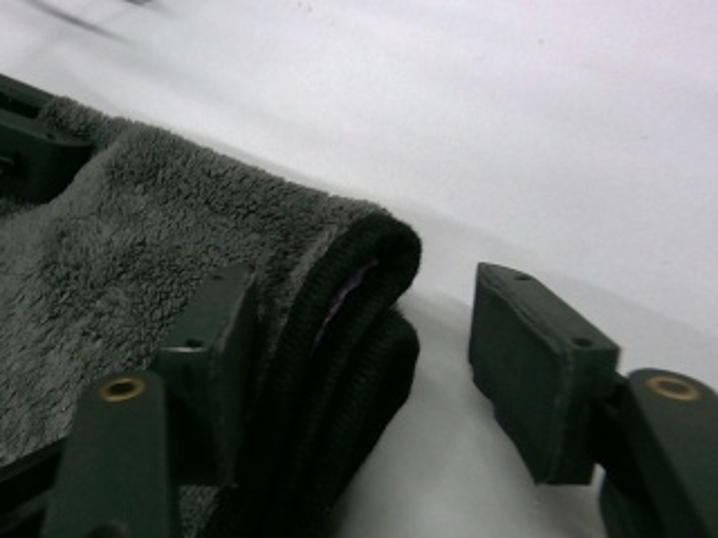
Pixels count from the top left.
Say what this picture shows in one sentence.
The picture shows a close-up of a robot gripper with its open fingers on either side of the edge of a folded grey towel on a white surface.
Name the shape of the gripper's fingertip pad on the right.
Roughly a rectangular block
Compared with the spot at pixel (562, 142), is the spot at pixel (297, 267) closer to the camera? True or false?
true
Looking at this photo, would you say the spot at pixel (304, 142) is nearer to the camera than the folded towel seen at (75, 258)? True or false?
false
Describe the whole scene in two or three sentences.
A fuzzy dark grey cloth with black edging lies folded on a plain white surface. Two dark gripper fingers reach in from the bottom of the view, one over the cloth and the other to the right of its folded edge. Part of another dark object touches the cloth at the left side.
